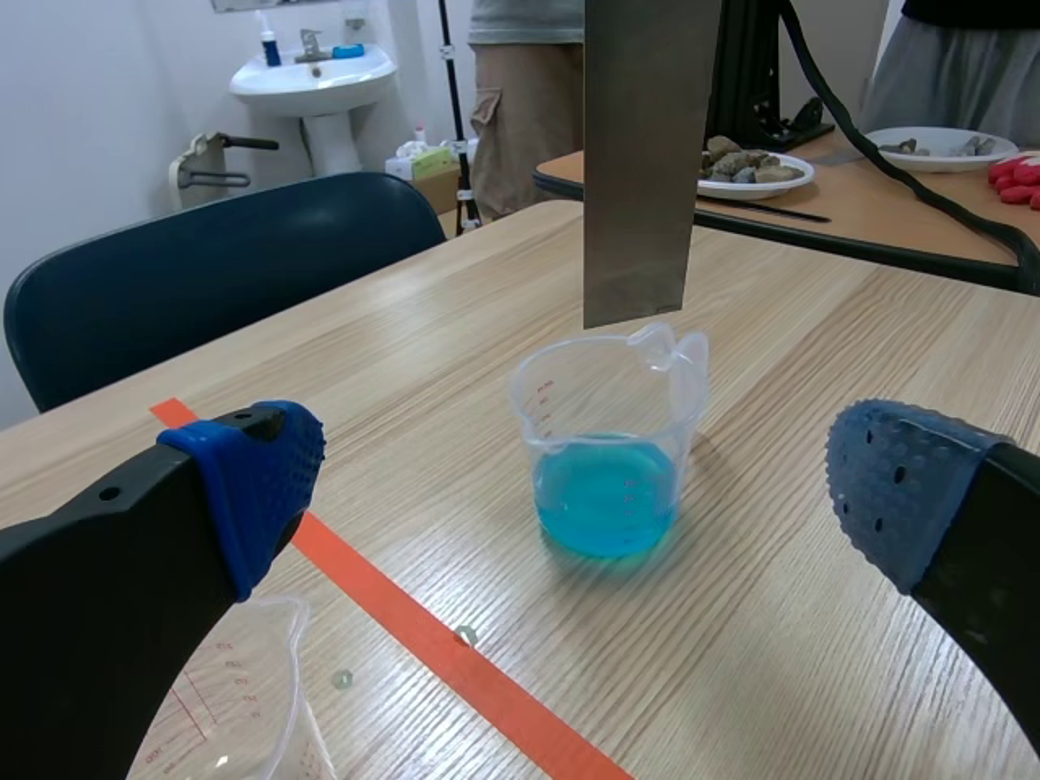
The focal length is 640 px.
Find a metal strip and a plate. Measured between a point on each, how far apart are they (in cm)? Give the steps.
Metal strip: at (647, 49), depth: about 19.0 cm
Plate: at (940, 138), depth: about 86.9 cm
Difference across the image: about 59.4 cm
Depth difference = 86.9 - 19.0 = 67.9 cm
Total distance = sqrt(difference across the image^2 + depth difference^2) = sqrt(59.4^2 + 67.9^2) = 90.2 cm
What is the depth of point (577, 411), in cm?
35.3
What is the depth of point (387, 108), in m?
2.44
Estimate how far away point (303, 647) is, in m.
0.30
